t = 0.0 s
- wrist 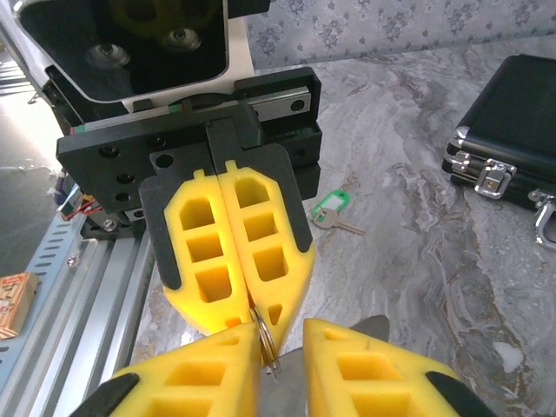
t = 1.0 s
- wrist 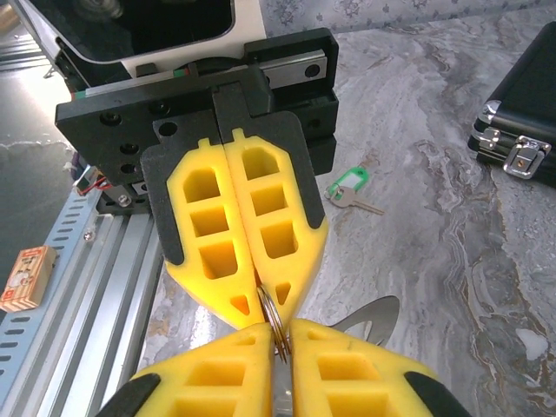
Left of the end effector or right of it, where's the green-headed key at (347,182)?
right

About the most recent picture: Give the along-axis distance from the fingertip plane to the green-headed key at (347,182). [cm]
26.2

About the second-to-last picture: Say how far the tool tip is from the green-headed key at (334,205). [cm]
28.1

